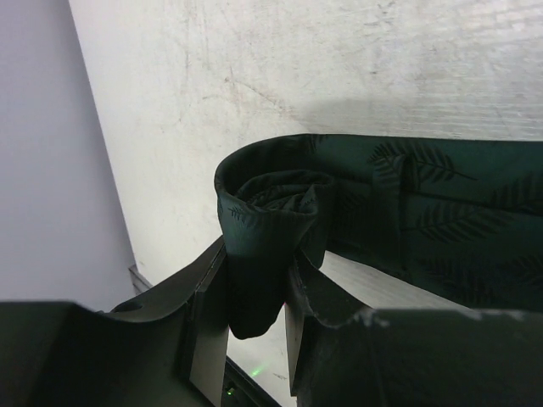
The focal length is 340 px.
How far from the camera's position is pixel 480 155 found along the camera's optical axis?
0.369 ft

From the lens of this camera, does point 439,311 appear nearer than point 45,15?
Yes

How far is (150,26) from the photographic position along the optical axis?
259 mm

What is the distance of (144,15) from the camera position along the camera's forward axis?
0.261 metres

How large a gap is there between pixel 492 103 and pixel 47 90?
1.567ft

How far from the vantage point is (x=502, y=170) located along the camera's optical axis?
0.355 ft

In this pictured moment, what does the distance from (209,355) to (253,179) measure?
8.2cm

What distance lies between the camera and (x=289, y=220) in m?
0.103

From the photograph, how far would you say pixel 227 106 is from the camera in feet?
0.709

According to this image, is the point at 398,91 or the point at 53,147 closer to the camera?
the point at 398,91

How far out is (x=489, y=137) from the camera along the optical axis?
112mm

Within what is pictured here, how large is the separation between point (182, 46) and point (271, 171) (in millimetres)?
136

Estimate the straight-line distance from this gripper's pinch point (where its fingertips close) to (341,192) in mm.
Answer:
46

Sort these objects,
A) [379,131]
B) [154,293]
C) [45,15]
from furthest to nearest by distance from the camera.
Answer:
[45,15], [379,131], [154,293]

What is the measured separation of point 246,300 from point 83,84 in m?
0.439

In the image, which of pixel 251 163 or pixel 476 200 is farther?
pixel 251 163

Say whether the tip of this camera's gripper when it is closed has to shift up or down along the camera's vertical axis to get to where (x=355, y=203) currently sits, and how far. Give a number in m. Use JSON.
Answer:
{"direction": "up", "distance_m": 0.019}

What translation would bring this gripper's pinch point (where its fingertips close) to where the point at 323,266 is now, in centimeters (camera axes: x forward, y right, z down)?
(4.6, 3.6, 1.8)

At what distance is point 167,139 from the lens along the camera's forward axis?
0.973 feet

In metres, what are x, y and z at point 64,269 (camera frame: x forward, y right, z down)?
(0.480, -0.299, 0.090)

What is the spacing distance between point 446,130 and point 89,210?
485mm

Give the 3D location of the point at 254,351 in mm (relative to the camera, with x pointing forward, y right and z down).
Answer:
(296, -13, 128)

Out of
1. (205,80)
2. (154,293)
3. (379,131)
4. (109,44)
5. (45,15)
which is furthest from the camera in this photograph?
(45,15)

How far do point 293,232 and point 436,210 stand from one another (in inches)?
2.30

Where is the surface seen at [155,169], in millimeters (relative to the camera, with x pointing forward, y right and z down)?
(337, -115, -39)

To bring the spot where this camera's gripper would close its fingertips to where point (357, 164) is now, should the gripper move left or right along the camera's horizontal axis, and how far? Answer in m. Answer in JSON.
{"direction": "right", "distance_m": 0.043}

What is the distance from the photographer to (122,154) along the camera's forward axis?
39.9 centimetres
